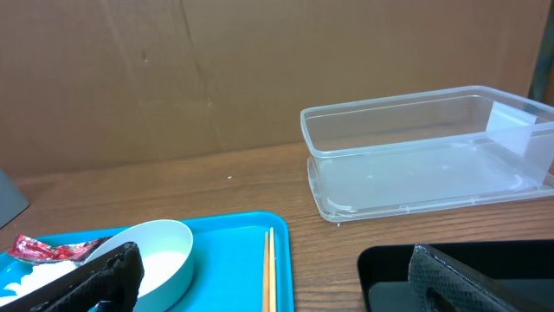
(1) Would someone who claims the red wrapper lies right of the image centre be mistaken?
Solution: Yes.
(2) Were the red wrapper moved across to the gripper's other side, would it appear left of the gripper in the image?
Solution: No.
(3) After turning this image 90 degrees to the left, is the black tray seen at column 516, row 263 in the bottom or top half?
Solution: Top.
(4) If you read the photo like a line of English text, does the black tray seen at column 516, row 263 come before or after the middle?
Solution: After.
